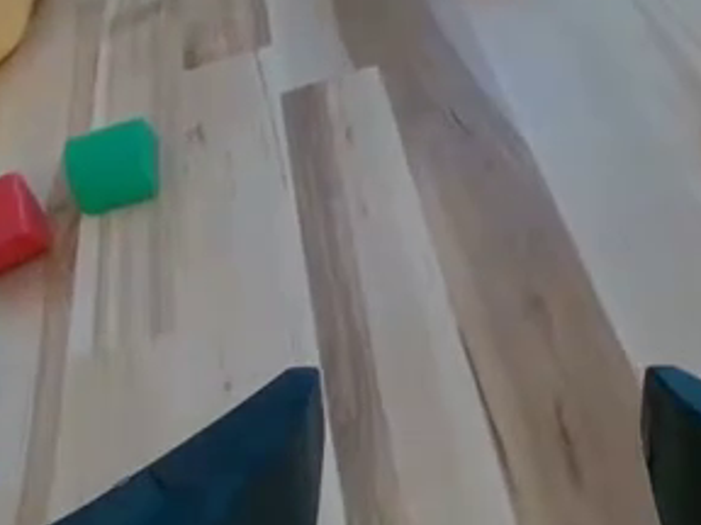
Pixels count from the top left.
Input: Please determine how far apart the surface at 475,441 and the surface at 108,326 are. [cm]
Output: 13.8 centimetres or so.
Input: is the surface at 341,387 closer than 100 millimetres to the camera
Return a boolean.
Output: False
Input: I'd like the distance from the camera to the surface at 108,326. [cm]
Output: Depth: 28.3 centimetres.
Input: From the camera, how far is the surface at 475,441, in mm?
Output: It's about 218 millimetres away.
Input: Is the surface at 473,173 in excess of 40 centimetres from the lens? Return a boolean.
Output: False
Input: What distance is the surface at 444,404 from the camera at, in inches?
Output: 9.0 inches or so.
